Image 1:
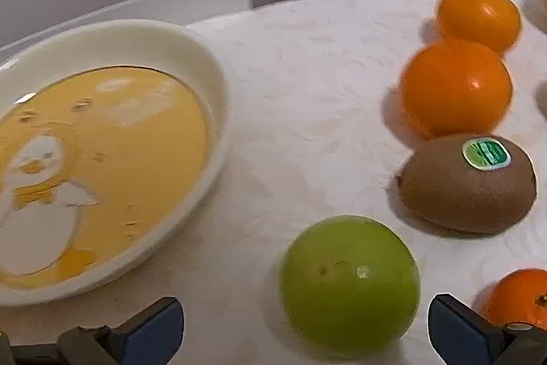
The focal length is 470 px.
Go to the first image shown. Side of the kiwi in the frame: right.
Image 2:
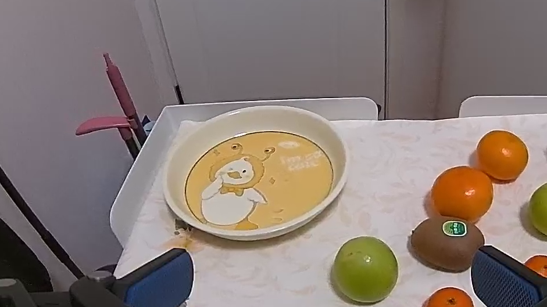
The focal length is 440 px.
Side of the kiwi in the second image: right.
